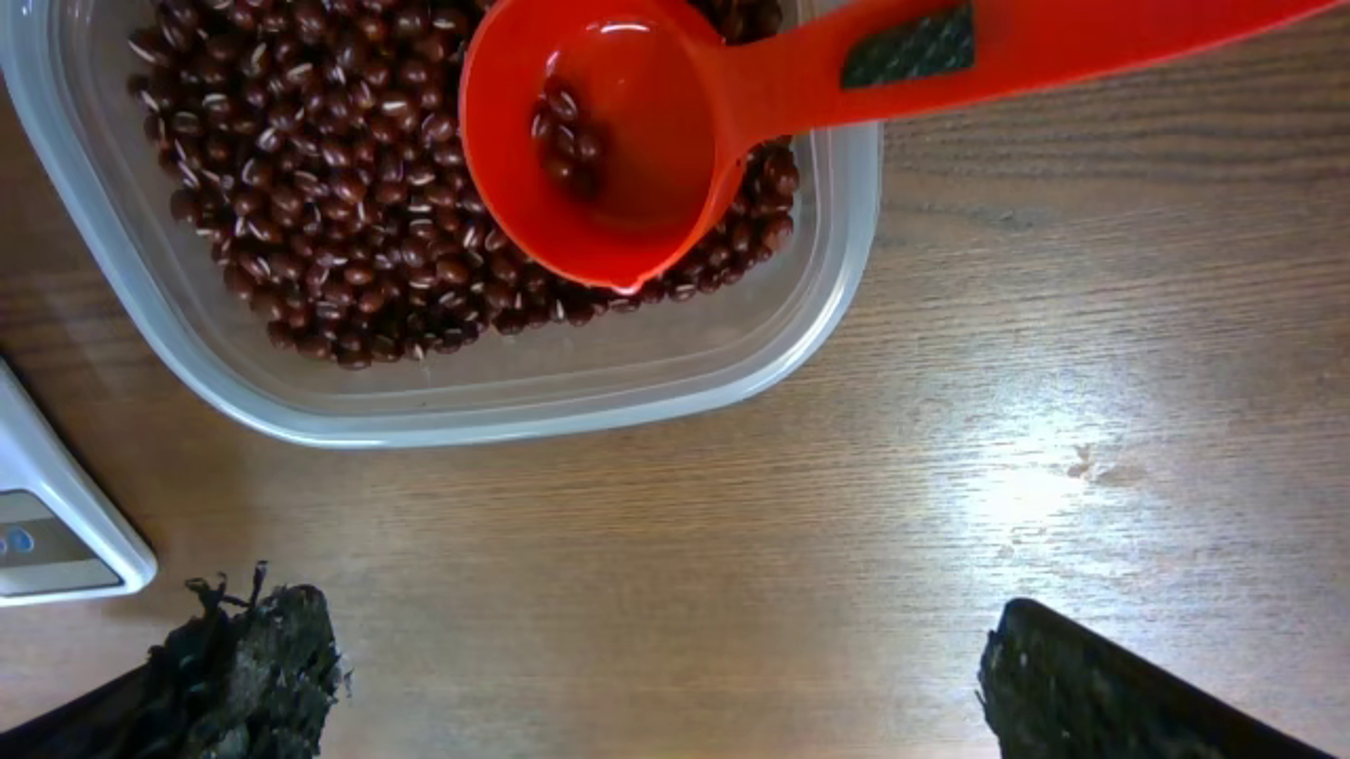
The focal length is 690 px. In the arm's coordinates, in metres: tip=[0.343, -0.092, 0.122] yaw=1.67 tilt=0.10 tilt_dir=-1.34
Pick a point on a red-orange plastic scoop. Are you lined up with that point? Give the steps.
Red-orange plastic scoop: pixel (690, 98)
Going straight down, the gripper lands at: (698, 425)
Gap right in the image ≈ -0.005 m
Gap up in the image ≈ 0.064 m
Image right, in the arm's axes = (cos(yaw), sin(yaw)) = (cos(1.67), sin(1.67)) = (-0.099, 0.995)
Image up, in the arm's axes = (-sin(yaw), cos(yaw)) = (-0.995, -0.099)
Move = gap right · image right + gap up · image up = -0.005 · (-0.099, 0.995) + 0.064 · (-0.995, -0.099) = (-0.063, -0.011) m
Target = tip + move = (0.343, -0.092) + (-0.063, -0.011) = (0.280, -0.103) m
Distance to move = √((-0.063)² + (-0.011)²) = 0.064 m
Lined up (within 0.02 m)? 0.064 ≥ 0.02, so no
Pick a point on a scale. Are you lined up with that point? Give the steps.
Scale: pixel (76, 557)
Going straight down, the gripper lands at: (698, 425)
Gap right in the image ≈ -0.254 m
Gap up in the image ≈ -0.110 m
Image right, in the arm's axes = (cos(yaw), sin(yaw)) = (cos(1.67), sin(1.67)) = (-0.099, 0.995)
Image up, in the arm's axes = (-sin(yaw), cos(yaw)) = (-0.995, -0.099)
Move = gap right · image right + gap up · image up = -0.254 · (-0.099, 0.995) + (-0.110) · (-0.995, -0.099) = (0.135, -0.242) m
Target = tip + move = (0.343, -0.092) + (0.135, -0.242) = (0.478, -0.334) m
Distance to move = √(0.135² + (-0.242)²) = 0.277 m
Lined up (within 0.02 m)? 0.277 ≥ 0.02, so no
